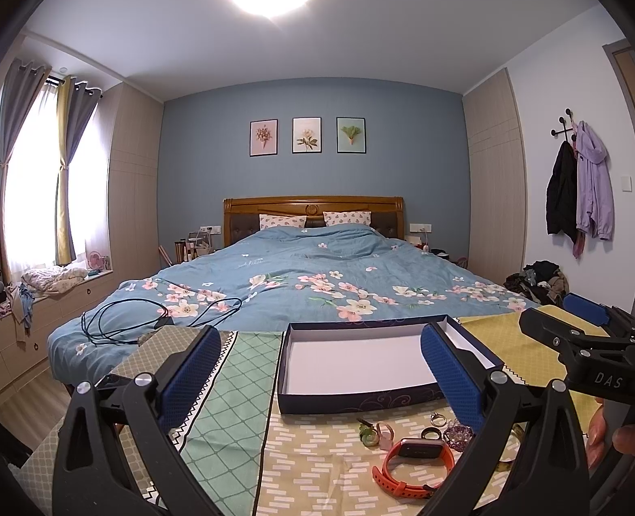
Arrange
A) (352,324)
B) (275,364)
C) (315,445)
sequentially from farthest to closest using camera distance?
(352,324) → (275,364) → (315,445)

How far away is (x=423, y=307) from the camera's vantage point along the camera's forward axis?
73.5cm

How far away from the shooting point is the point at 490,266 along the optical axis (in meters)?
2.058

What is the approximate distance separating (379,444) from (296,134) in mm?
2585

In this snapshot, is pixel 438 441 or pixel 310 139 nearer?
pixel 438 441

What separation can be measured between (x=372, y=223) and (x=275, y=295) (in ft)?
5.685

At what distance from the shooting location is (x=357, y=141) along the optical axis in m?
2.321

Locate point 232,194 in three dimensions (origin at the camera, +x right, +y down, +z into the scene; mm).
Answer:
(-883, -656, 2443)

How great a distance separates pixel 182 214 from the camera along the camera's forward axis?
2.489 metres

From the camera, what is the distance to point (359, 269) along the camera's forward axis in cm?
127.8

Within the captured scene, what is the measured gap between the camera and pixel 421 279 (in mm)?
1101

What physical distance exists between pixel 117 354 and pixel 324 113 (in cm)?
259.5

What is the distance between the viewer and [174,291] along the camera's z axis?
925mm

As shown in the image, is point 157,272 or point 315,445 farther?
point 157,272

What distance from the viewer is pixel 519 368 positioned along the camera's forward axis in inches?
10.23

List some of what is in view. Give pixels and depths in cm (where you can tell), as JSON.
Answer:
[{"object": "bed", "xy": [318, 286], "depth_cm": 84.1}, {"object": "dark blue box", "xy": [358, 398], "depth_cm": 23.8}, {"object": "orange wristband", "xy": [411, 464]}, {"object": "black cable", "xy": [128, 319]}]

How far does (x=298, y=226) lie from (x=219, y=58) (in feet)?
6.066

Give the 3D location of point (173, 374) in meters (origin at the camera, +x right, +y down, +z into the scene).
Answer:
(-0.050, 0.041, 0.069)
